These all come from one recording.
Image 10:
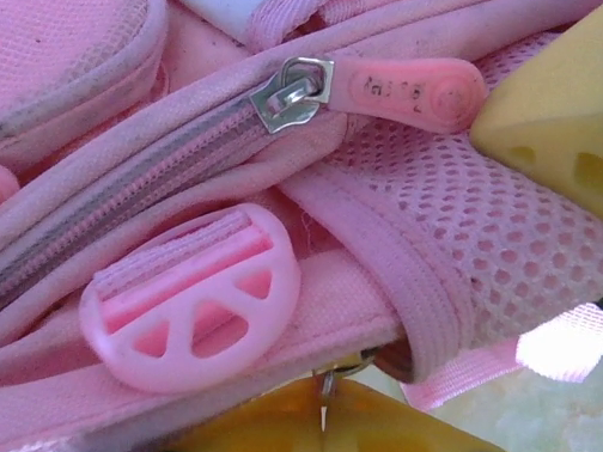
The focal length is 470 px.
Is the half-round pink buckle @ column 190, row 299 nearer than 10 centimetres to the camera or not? Yes.
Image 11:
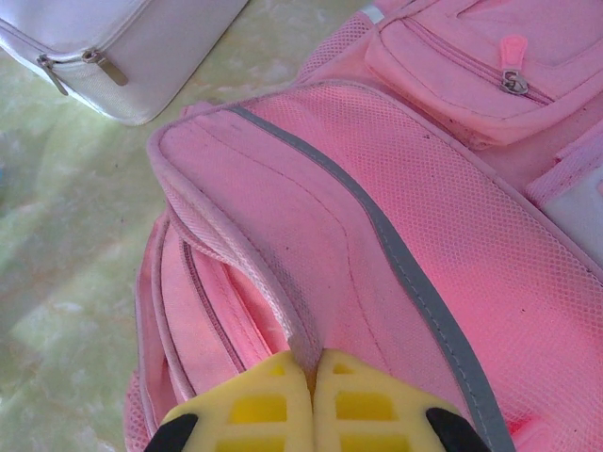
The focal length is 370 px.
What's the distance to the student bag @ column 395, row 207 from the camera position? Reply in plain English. That's 18.9 centimetres.
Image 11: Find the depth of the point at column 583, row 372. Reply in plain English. Somewhere near 15.2 centimetres.
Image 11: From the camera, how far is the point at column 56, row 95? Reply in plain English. Approximately 40.7 centimetres.
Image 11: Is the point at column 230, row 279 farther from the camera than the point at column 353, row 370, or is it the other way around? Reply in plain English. Farther: the point at column 230, row 279
